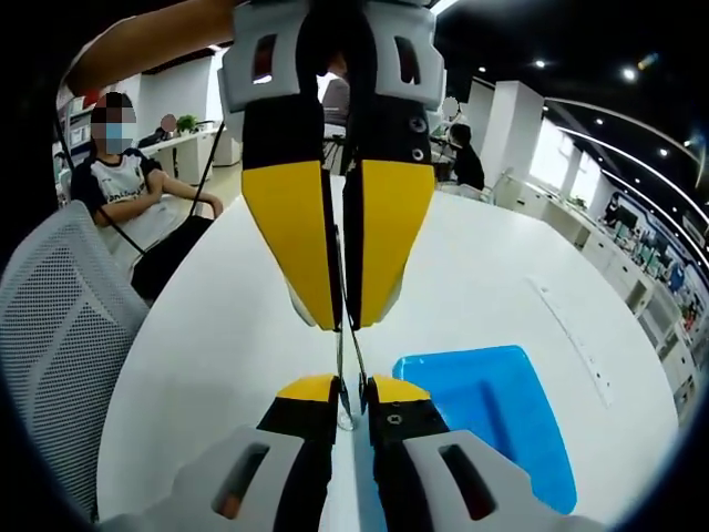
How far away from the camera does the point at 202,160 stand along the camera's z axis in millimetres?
2470

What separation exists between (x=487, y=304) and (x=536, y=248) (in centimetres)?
38.7

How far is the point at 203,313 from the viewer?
20.1 cm

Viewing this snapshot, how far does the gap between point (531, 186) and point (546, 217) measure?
0.64m

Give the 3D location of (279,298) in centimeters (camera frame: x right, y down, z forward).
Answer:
(-8.2, 2.9, 23.8)

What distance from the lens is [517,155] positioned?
3.11 m

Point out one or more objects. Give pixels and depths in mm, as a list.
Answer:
- container [487, 417]: 152 mm

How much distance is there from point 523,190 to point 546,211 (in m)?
0.80

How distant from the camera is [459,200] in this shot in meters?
0.68

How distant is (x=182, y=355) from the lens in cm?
15.8

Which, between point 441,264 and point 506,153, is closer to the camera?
point 441,264

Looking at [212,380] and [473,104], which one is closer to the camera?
[212,380]

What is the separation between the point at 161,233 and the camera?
0.59 metres

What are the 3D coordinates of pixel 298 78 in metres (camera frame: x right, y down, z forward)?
(-0.017, -0.056, 0.050)

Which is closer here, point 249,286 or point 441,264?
point 249,286

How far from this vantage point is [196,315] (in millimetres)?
197

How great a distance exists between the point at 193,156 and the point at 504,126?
4908mm

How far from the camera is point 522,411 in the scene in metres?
0.13
